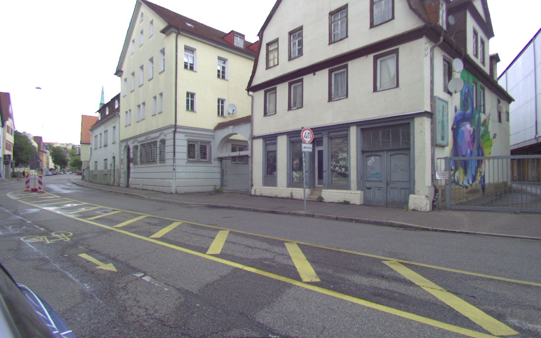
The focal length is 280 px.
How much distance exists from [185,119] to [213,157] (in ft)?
11.1

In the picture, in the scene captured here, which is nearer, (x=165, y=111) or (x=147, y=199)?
(x=147, y=199)

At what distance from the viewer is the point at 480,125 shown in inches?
603

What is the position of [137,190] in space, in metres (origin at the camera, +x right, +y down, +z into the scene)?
(-10.31, 1.79, 22.58)

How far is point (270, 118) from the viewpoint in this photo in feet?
54.3

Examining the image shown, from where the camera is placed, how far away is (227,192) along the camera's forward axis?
2028 cm

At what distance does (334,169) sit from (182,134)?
1112 cm

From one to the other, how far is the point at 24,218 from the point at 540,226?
1552 centimetres

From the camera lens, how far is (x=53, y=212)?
10709 mm

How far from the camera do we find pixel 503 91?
18433 mm

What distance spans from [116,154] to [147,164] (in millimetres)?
8918

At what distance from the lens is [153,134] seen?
21468 mm

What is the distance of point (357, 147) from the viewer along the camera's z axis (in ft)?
40.9

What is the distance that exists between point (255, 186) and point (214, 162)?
5.07 meters

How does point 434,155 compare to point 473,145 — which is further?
point 473,145

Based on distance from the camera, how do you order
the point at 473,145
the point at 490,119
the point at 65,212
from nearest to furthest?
the point at 65,212
the point at 473,145
the point at 490,119

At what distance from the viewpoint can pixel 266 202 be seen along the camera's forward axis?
14027 mm

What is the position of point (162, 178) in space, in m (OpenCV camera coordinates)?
(-7.41, 0.73, 20.05)

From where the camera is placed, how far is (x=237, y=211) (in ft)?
37.4

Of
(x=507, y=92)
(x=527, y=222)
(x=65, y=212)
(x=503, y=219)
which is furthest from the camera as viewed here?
(x=507, y=92)

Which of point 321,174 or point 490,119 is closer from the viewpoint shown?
point 321,174

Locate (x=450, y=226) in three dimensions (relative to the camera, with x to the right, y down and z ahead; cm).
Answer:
(534, 164, 816)

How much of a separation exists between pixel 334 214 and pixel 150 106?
17.3 meters
